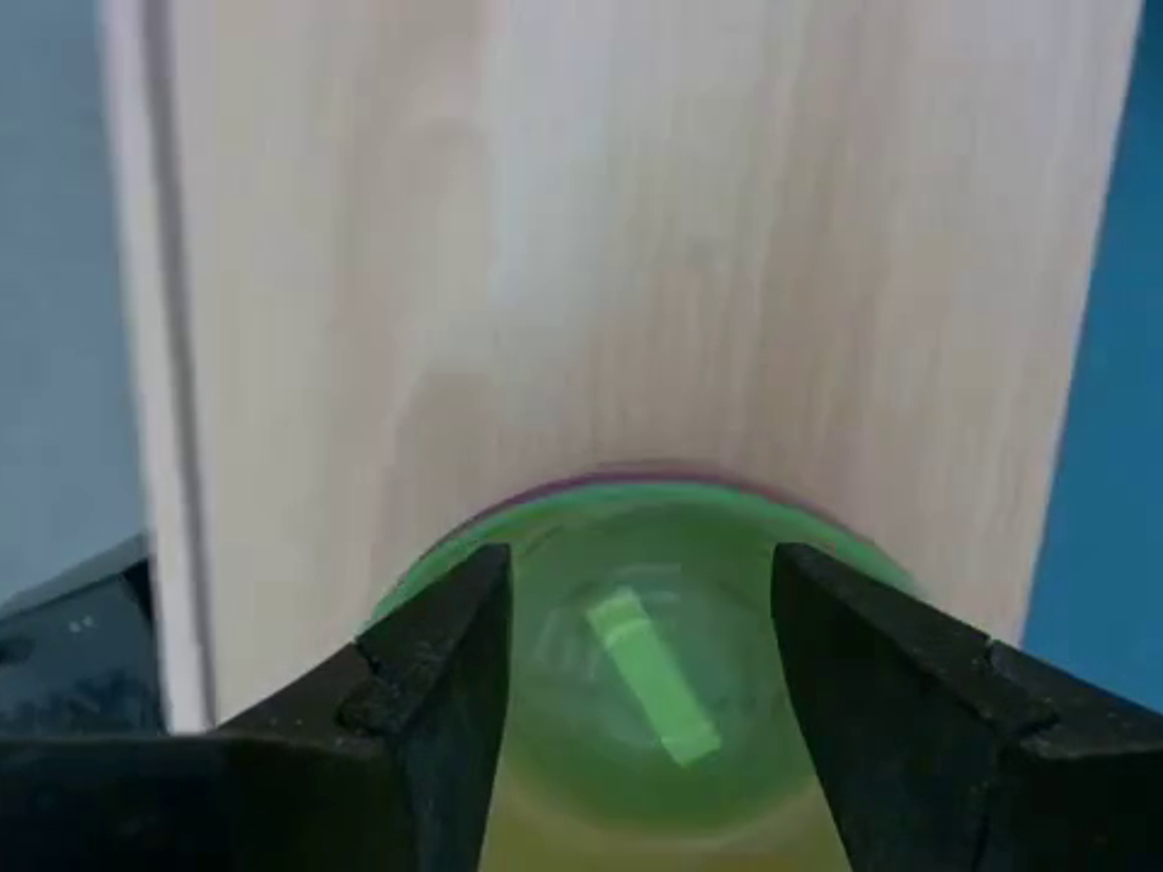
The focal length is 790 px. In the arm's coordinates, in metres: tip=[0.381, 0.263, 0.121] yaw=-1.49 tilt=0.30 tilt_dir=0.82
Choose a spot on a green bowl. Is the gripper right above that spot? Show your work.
Green bowl: pixel (652, 739)
Spot straight below the gripper: (673, 509)
Gap right in the picture ≈ -0.003 m
Gap up in the picture ≈ -0.048 m
Picture right, in the arm's axes = (cos(yaw), sin(yaw)) = (cos(-1.49), sin(-1.49)) = (0.081, -0.997)
Picture up, in the arm's axes = (-sin(yaw), cos(yaw)) = (0.997, 0.081)
Move = gap right * picture right + gap up * picture up = -0.003 * (0.081, -0.997) + (-0.048) * (0.997, 0.081) = (-0.048, -0.001) m
Goal = tip + move = (0.381, 0.263) + (-0.048, -0.001) = (0.333, 0.262) m
Distance to move = sqrt((-0.048)^2 + (-0.001)^2) = 0.048 m
Lined up (within 0.02 m)? 0.048 >= 0.02, so no
